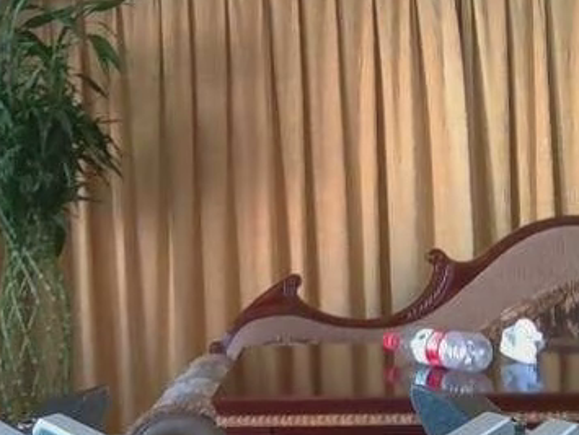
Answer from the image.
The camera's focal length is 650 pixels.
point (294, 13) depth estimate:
10.3 feet
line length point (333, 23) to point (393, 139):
2.1 feet
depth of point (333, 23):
10.3 feet
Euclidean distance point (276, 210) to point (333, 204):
0.9 feet
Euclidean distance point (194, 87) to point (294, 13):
1.9 feet
